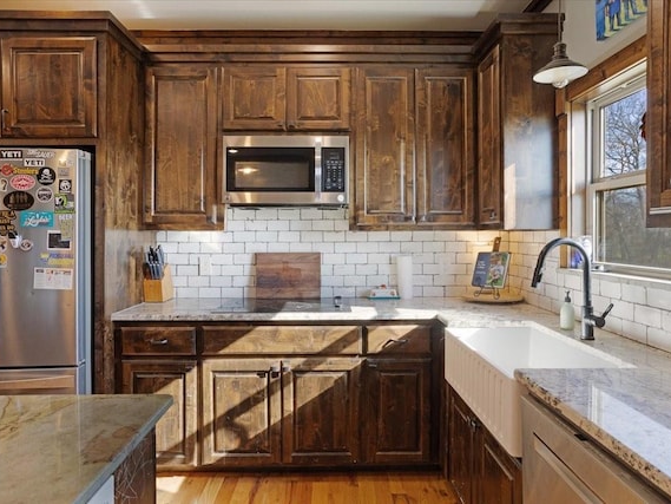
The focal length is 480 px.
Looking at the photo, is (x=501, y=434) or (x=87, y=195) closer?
(x=501, y=434)

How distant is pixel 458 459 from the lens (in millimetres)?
2284

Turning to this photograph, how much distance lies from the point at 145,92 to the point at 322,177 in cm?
120

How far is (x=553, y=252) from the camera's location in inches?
104

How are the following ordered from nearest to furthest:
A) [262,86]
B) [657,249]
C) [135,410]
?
[135,410], [657,249], [262,86]

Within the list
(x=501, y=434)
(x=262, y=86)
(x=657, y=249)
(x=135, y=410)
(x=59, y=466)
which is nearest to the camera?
(x=59, y=466)

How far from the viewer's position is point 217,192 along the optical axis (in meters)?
2.92

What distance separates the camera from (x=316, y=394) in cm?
264

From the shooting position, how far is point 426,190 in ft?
9.77

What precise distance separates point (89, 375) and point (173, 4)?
6.91 feet

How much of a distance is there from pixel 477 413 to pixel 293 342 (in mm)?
1078

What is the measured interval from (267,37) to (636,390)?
2.80 metres

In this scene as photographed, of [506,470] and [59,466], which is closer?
[59,466]

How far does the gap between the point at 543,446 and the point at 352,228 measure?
1.82m

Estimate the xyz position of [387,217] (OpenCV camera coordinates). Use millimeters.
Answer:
(318, -210, 2958)

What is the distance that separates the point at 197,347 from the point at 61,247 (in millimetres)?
853

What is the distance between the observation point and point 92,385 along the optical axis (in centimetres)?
252

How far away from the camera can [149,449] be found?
122cm

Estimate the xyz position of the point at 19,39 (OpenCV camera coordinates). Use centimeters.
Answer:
(-166, -112, 251)

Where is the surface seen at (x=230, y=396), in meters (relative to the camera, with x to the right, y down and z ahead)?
(-0.57, 0.79, 2.62)

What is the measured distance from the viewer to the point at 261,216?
3249mm

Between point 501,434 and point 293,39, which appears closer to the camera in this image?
point 501,434

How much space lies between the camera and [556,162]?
8.48ft
